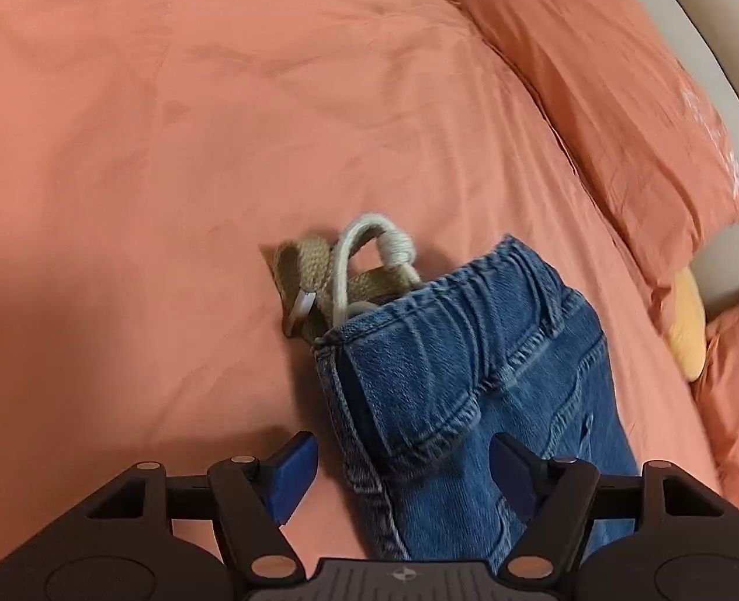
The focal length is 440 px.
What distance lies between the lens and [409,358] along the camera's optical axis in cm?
16.0

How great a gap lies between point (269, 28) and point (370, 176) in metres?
0.126

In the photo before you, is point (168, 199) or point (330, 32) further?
point (330, 32)

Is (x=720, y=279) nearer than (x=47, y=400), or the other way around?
(x=47, y=400)

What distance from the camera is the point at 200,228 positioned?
0.168 metres

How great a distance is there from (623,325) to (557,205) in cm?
17.5

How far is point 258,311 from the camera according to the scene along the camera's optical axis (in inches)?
6.72

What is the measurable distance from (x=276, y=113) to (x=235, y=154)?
0.150 feet

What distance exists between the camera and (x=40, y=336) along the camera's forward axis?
0.371 feet

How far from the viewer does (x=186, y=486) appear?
0.085 metres

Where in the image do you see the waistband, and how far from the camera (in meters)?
(460, 320), 0.176 meters

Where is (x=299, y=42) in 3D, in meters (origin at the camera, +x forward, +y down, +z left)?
(0.258, -0.177, 0.050)

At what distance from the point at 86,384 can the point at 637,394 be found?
1.713 ft

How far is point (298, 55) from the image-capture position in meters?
0.253

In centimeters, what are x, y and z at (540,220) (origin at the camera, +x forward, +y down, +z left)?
(41.1, -8.4, -17.1)

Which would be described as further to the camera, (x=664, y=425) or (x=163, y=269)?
(x=664, y=425)

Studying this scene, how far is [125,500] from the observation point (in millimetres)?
77

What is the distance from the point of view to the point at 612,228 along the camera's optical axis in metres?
0.609

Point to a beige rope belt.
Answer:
(342, 279)
